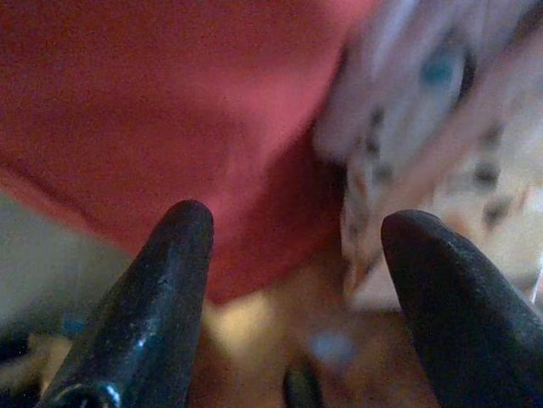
* **the surface at (523, 151) depth from viewpoint (cm):** 24.0
* **nearest to cam (the surface at (475, 336)|the surface at (367, 195)):** surface at (475, 336)
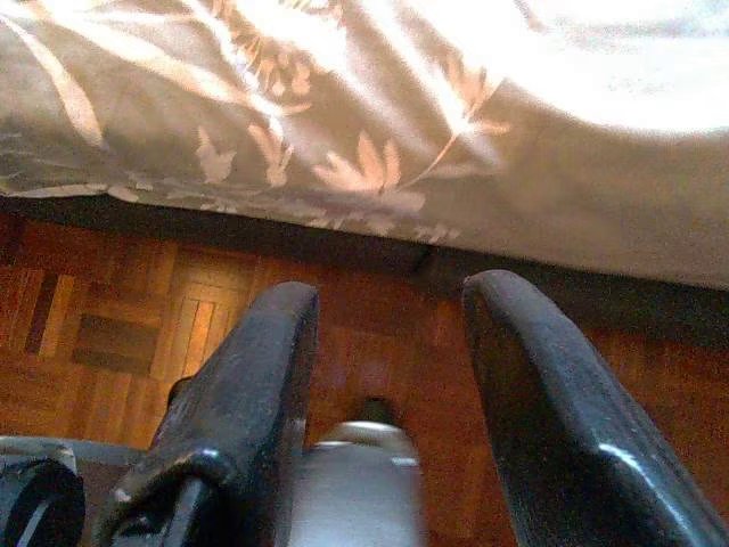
* **the surface at (570, 127) depth from viewpoint (cm):** 27.3
* **nearest to cam (the surface at (471, 218)|the surface at (10, 359)):** surface at (471, 218)
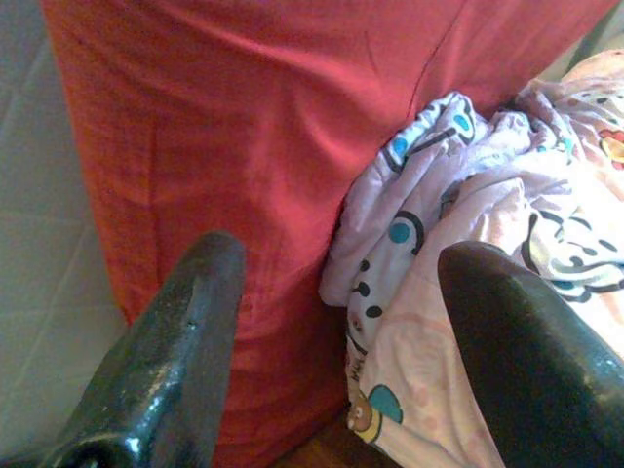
* **the surface at (481, 200) depth from viewpoint (cm):** 43.9
* **nearest to cam (the surface at (548, 452)|the surface at (505, 136)):** surface at (548, 452)
